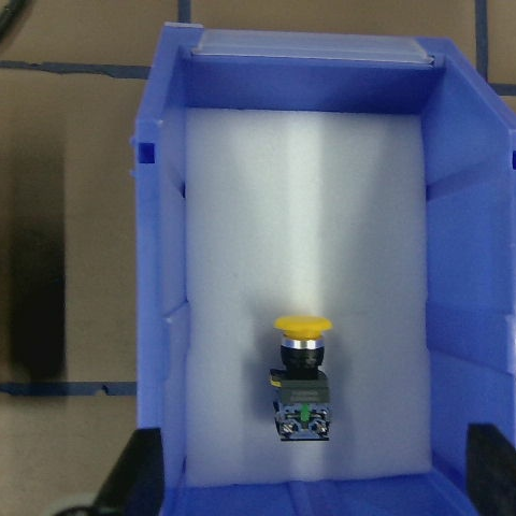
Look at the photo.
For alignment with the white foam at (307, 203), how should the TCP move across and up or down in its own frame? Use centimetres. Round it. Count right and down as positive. [1, -7]
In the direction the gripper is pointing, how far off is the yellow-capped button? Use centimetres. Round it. 17
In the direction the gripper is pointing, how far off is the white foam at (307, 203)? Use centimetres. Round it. 21
